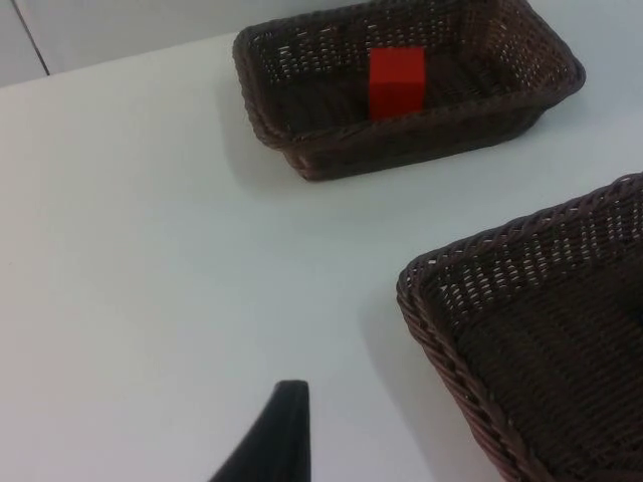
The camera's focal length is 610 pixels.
the red cube at pixel <397, 81> camera range	54.3 cm
distance camera to point <261, 124>	51.0 cm
which nearer point <48, 467> or point <540, 107>	point <48, 467>
